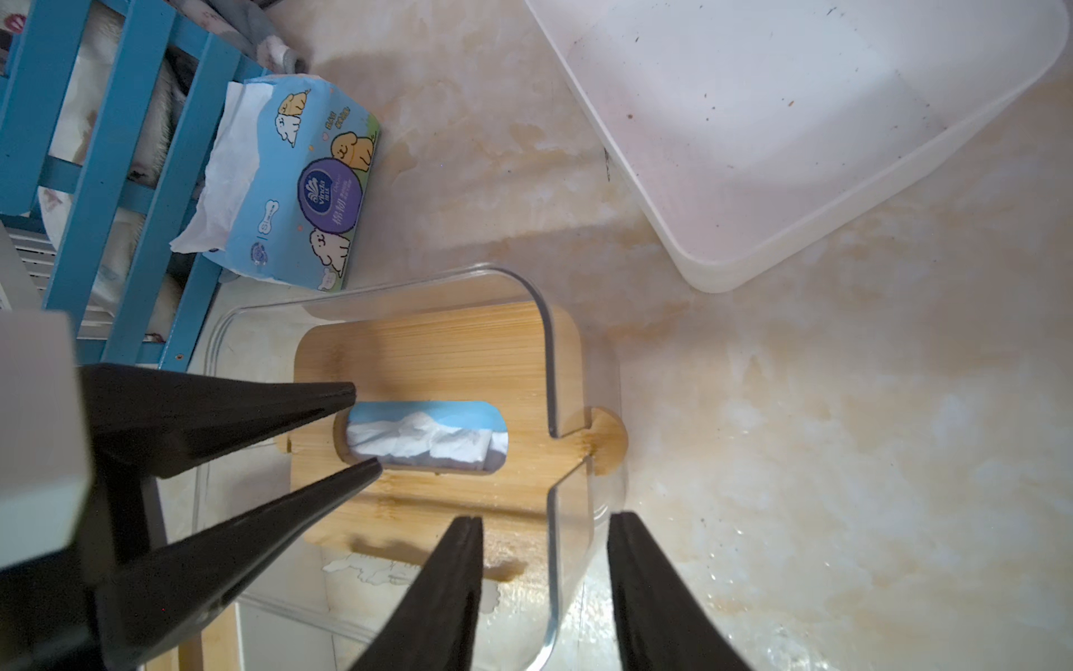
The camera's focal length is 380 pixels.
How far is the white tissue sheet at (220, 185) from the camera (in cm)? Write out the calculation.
True size ~ 12.6 cm
Endpoints: (197, 251), (258, 83)
Size in pixels = sqrt((258 - 197)**2 + (251 - 83)**2) = 179 px
Depth = focal length * true size / size in pixels = 380 * 12.6 / 179 = 26.7 cm
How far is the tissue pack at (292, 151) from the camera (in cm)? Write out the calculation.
True size ~ 13.7 cm
Endpoints: (264, 279), (310, 75)
Size in pixels = sqrt((310 - 264)**2 + (279 - 75)**2) = 209 px
Depth = focal length * true size / size in pixels = 380 * 13.7 / 209 = 24.9 cm
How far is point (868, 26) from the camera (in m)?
0.177
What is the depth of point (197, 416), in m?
0.130
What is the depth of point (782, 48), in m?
0.192
